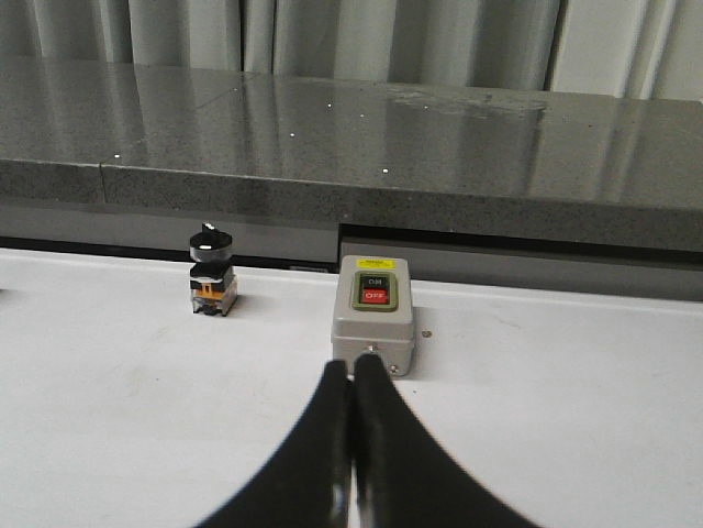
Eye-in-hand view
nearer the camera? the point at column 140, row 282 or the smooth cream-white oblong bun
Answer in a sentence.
I don't see any smooth cream-white oblong bun in this image.
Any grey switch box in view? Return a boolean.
true
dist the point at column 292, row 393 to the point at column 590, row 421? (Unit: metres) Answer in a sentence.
The direct distance between the point at column 292, row 393 and the point at column 590, row 421 works out to 0.203m.
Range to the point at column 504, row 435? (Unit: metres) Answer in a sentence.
The range from the camera to the point at column 504, row 435 is 0.352m.
